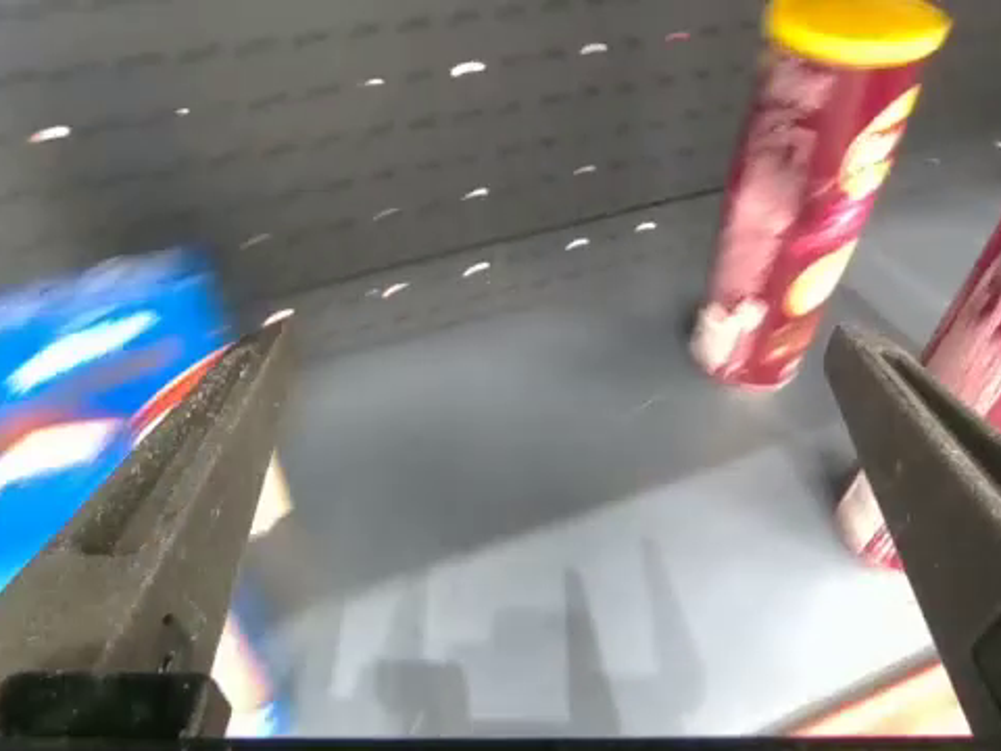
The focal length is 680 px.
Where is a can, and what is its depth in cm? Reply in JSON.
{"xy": [851, 49], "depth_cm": 26.5}
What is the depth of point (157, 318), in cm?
25.3
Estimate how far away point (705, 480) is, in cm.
36.1
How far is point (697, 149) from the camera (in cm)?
45.5
